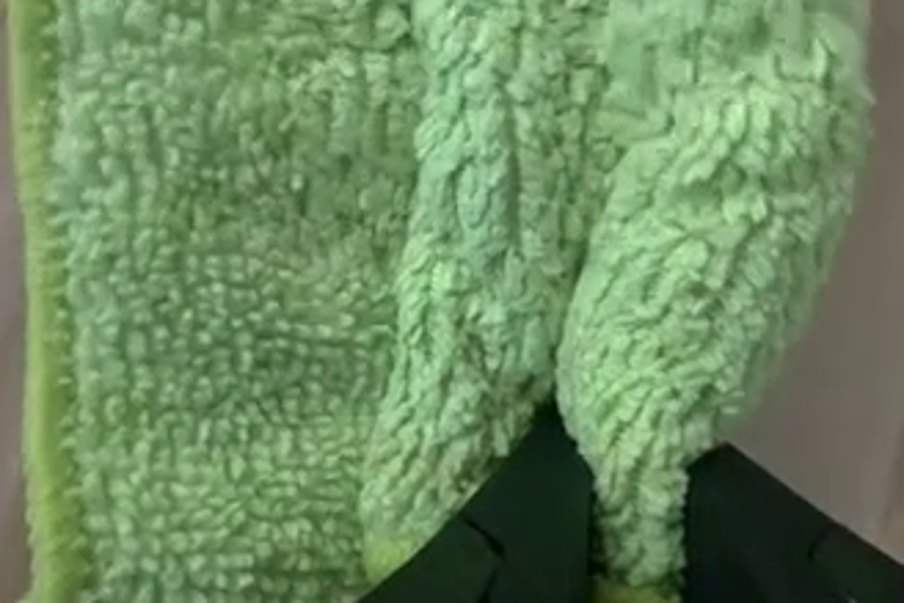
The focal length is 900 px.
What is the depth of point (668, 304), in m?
0.091
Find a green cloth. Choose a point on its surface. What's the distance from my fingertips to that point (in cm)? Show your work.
Where the fingertips would meet: pixel (633, 456), depth ≈ 11.0 cm
Green cloth: pixel (442, 34), depth ≈ 10.2 cm
Ahead = object depth − fingertip depth = 10.2 − 11.0 = -0.8 cm
Right of the fingertips ≈ -2.2 cm
Down from the fingertips ≈ -4.9 cm
Straight-line distance = √(ahead² + right² + down²) = √((-0.8)² + (-2.2)² + (-4.9)²) = 5.4 cm
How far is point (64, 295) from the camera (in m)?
0.104
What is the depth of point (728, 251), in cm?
9.2
